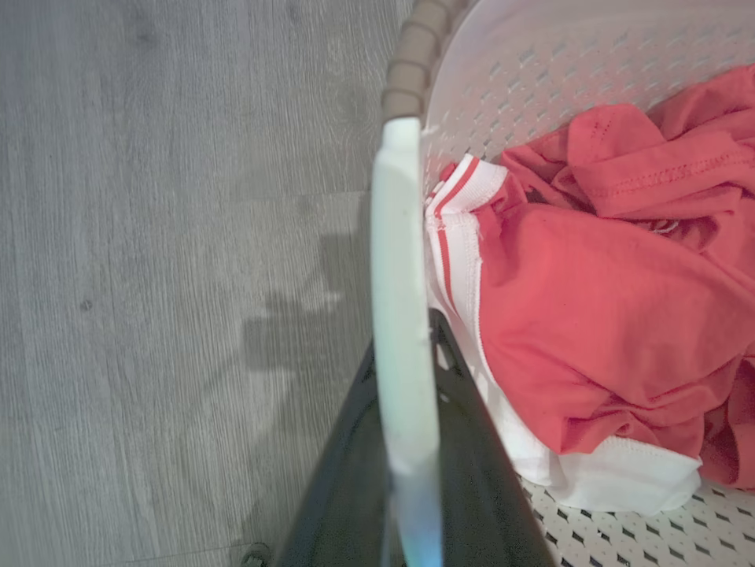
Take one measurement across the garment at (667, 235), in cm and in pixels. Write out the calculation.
Physical size ≈ 16.2 cm
Edges: (629, 439), (696, 86)
Size in the image = √((696 - 629)² + (439 - 86)²) = 359 px
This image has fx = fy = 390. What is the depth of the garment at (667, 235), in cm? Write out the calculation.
Depth = focal length × physical size / size in the image = 390 × 16.2 / 359 = 17.6 cm
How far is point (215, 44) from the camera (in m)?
0.357
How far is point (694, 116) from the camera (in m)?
0.168
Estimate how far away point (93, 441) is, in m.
0.331
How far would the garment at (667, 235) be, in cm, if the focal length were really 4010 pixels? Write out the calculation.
Depth = focal length × physical size / size in the image = 4010 × 16.2 / 359 = 181.0 cm
